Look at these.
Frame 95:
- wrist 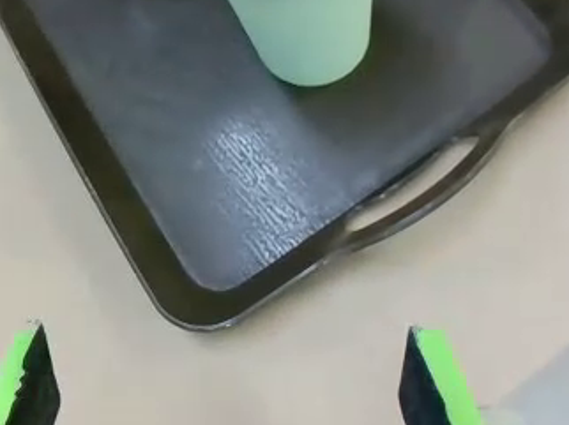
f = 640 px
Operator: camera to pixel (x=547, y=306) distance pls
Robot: 313 mm
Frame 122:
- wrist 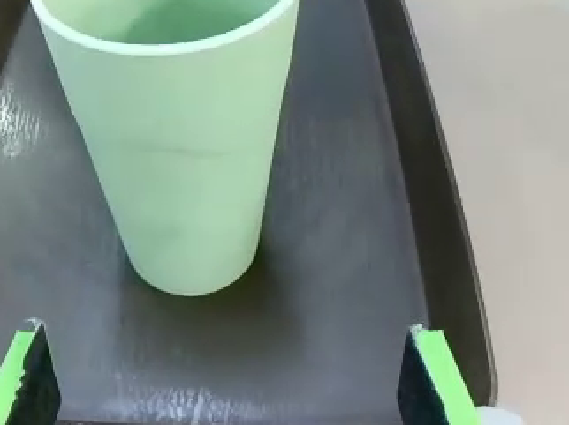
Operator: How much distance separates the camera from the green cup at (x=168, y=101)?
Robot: 177 mm
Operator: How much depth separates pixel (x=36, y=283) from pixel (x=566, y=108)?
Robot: 101 mm
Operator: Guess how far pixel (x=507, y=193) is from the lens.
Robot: 354 mm
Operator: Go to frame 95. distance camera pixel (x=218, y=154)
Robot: 354 mm
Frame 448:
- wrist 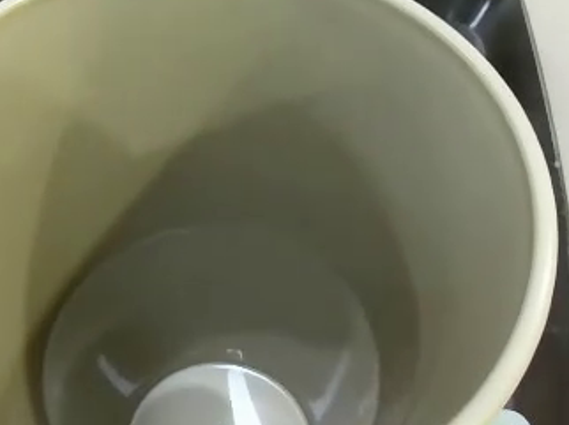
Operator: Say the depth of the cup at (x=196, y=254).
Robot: 149 mm
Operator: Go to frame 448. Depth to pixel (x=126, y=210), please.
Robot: 135 mm
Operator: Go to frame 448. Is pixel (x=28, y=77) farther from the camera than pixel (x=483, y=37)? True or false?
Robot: false
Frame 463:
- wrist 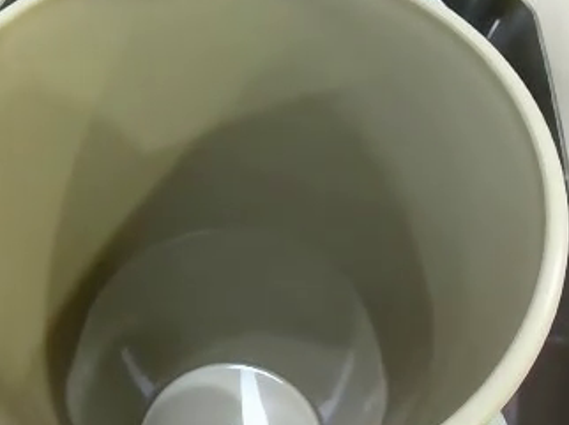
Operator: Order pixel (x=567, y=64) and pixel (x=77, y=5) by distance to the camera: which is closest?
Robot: pixel (x=77, y=5)
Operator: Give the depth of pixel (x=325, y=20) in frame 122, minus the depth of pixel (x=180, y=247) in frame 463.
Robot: 278 mm
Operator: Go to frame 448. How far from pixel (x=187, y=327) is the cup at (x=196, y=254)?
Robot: 20 mm
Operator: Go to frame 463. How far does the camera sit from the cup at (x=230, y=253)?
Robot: 153 mm
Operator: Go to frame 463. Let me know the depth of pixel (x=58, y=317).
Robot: 129 mm
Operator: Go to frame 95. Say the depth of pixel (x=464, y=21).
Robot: 351 mm
